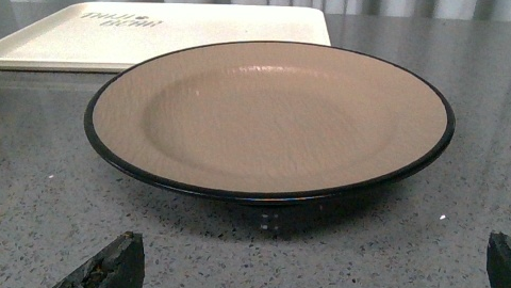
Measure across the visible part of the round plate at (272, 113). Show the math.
Actual span ≈ 21.0 cm
Opposite edges: (84, 123), (455, 123)
Span in the image = 455 - 84 = 371 px
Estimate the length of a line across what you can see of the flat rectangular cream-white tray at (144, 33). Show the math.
Actual span ≈ 39.0 cm
Opposite edges: (5, 37), (329, 37)
Span in the image = 329 - 5 = 324 px
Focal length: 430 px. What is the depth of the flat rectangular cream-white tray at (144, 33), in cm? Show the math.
Depth = focal length * actual span / span in the image = 430 * 39.0 / 324 = 51.8 cm
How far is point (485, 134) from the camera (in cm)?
33.6
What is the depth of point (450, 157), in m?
0.305
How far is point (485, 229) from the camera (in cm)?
23.9
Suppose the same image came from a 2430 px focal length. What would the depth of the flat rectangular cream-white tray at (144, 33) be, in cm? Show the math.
Depth = focal length * actual span / span in the image = 2430 * 39.0 / 324 = 292.5 cm
